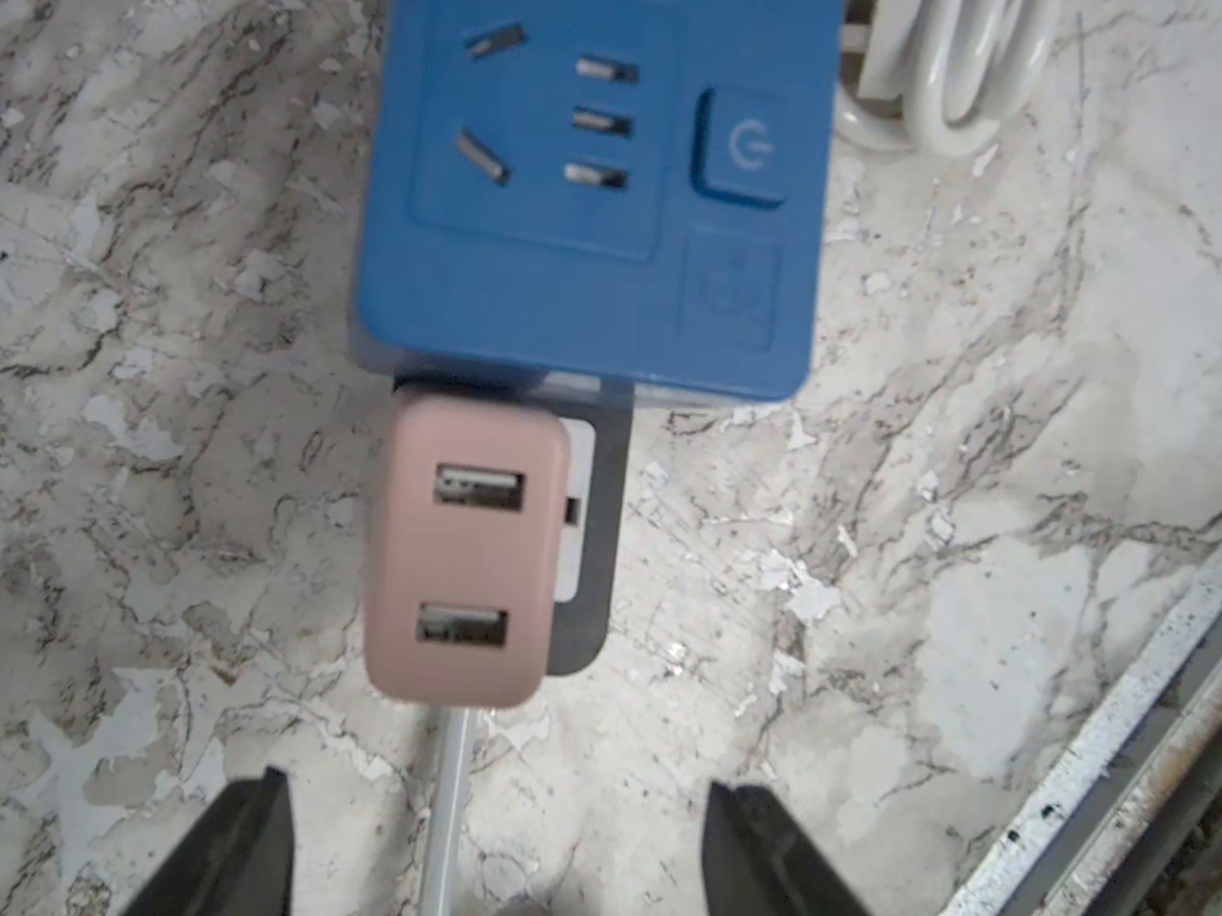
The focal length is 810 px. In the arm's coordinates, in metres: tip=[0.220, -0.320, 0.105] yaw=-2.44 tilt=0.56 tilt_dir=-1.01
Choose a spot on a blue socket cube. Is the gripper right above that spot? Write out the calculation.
Blue socket cube: pixel (587, 133)
Going straight down, the gripper lands at: (457, 630)
Error right in the image ≈ 0.011 m
Error up in the image ≈ 0.075 m
Image right, in the arm's axes = (cos(yaw), sin(yaw)) = (cos(-2.44), sin(-2.44)) = (-0.764, -0.645)
Image up, in the arm's axes = (-sin(yaw), cos(yaw)) = (0.645, -0.764)
Move = error right · image right + error up · image up = 0.011 · (-0.764, -0.645) + 0.075 · (0.645, -0.764) = (0.040, -0.064) m
Target = tip + move = (0.220, -0.320) + (0.040, -0.064) = (0.260, -0.384) m
Length of the move = √(0.040² + (-0.064)²) = 0.075 m
Lined up (within 0.02 m)? 0.075 ≥ 0.02, so no
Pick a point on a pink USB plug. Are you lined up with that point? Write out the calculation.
Pink USB plug: pixel (465, 554)
Going straight down, the gripper lands at: (457, 630)
Error right in the image ≈ -0.002 m
Error up in the image ≈ 0.027 m
Image right, in the arm's axes = (cos(yaw), sin(yaw)) = (cos(-2.44), sin(-2.44)) = (-0.764, -0.645)
Image up, in the arm's axes = (-sin(yaw), cos(yaw)) = (0.645, -0.764)
Move = error right · image right + error up · image up = -0.002 · (-0.764, -0.645) + 0.027 · (0.645, -0.764) = (0.019, -0.019) m
Target = tip + move = (0.220, -0.320) + (0.019, -0.019) = (0.239, -0.339) m
Length of the move = √(0.019² + (-0.019)²) = 0.027 m
Lined up (within 0.02 m)? 0.027 ≥ 0.02, so no
